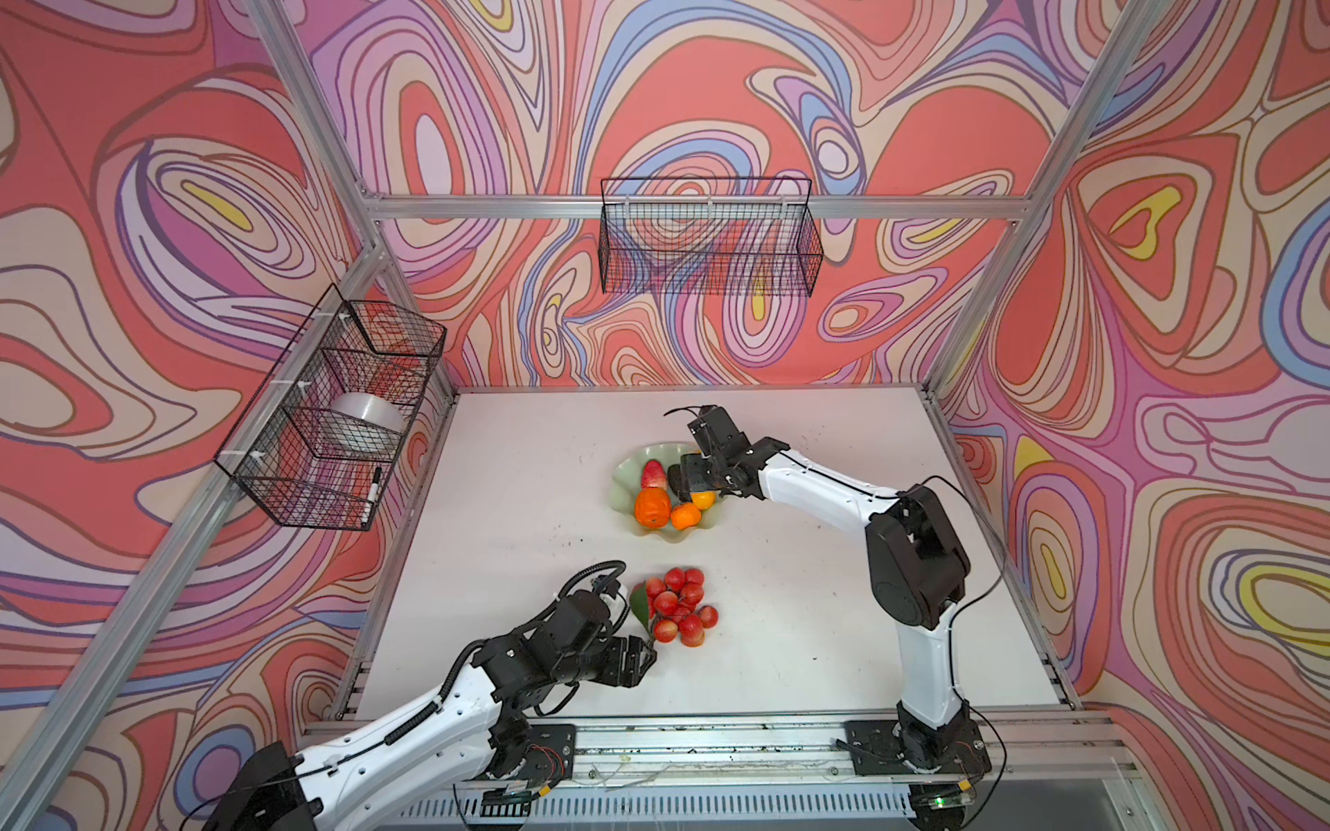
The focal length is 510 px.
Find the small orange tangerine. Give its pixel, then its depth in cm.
(683, 514), 95.7 cm
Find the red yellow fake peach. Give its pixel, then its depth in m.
(653, 475), 1.019 m
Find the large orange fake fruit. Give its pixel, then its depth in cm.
(652, 505), 96.0 cm
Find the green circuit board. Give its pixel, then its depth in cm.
(497, 801), 72.1 cm
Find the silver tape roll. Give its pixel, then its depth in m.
(359, 414), 0.758 m
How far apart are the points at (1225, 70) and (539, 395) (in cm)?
125.0
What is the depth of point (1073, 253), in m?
0.848
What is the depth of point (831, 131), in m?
0.863
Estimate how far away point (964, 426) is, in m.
1.166
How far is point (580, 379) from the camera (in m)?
1.259
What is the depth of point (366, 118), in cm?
82.3
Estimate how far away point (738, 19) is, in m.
0.751
